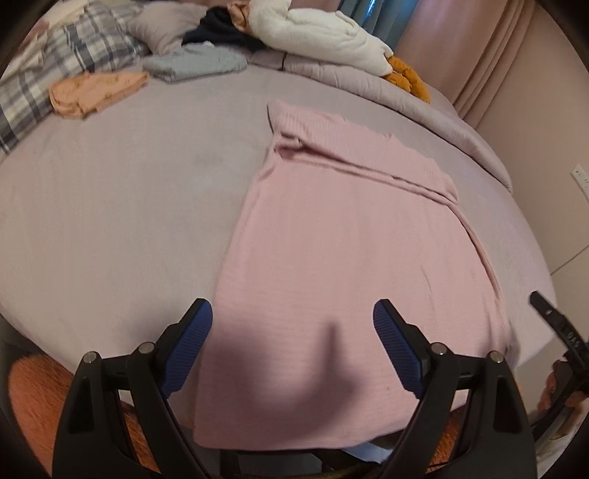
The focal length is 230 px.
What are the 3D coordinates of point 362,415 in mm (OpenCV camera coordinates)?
(47, 122, 119)

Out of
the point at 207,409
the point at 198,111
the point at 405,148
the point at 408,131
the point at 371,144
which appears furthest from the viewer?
the point at 408,131

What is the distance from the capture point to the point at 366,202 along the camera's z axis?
0.24 metres

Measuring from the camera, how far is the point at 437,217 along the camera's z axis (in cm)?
28.2

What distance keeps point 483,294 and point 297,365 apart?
273 mm

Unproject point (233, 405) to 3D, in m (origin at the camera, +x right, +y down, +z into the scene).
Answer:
(-0.037, 0.099, 0.106)

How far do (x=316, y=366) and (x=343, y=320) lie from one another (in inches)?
1.59

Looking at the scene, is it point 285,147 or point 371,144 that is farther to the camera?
point 371,144

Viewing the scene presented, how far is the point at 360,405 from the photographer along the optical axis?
123mm

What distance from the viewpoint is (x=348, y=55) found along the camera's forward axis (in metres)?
0.49

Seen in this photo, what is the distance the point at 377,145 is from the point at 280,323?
339 mm

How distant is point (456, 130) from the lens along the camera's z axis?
57.3 cm

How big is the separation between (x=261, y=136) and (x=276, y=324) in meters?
0.24

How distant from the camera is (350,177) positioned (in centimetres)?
26.8

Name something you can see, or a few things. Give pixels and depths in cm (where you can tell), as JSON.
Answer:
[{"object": "pink ribbed garment", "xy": [342, 236], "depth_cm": 20.4}, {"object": "mauve bed sheet", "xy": [121, 206], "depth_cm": 16.1}, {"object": "plaid pillow", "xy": [55, 70]}, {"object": "orange plush toy", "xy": [405, 75], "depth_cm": 63.0}, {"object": "white fluffy jacket", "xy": [324, 40]}]

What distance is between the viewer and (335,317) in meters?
0.16

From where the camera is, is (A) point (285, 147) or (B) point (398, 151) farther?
(B) point (398, 151)

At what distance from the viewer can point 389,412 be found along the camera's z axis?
0.12 metres
